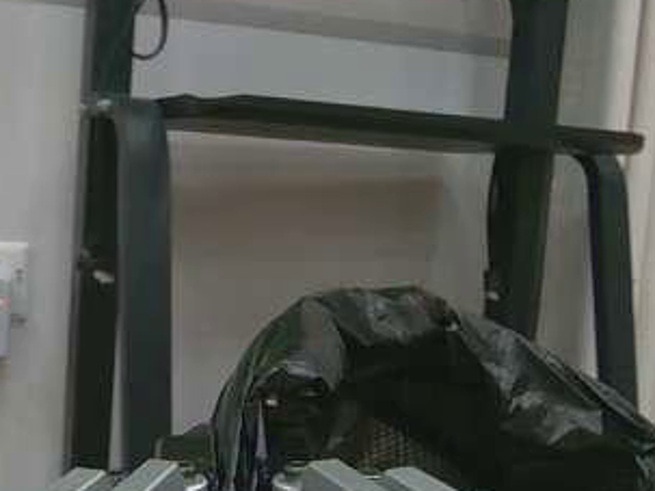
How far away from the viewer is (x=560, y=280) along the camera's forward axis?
1.130m

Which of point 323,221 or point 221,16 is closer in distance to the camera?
point 221,16

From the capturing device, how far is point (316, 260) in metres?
1.059

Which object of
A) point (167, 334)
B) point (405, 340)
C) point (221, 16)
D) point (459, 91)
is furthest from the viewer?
point (459, 91)

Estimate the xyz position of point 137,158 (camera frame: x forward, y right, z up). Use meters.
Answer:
(0.679, -0.155, 0.070)

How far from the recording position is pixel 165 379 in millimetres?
671

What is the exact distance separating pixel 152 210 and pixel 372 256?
466 mm

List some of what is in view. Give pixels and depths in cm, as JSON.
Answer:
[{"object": "crinkled black liner", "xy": [509, 442], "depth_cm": 29.6}]

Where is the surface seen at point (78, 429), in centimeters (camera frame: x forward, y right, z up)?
(80.4, -24.3, -18.0)

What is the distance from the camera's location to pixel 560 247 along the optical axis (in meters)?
1.132

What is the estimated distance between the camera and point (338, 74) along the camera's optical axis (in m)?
1.044

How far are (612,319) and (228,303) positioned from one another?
415mm

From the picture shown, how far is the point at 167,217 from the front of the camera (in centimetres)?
68.3

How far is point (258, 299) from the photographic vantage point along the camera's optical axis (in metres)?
1.026

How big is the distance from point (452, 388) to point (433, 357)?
1.4 cm

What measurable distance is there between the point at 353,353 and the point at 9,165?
704 mm

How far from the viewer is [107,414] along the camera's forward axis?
81.0 cm

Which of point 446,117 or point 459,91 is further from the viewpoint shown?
point 459,91
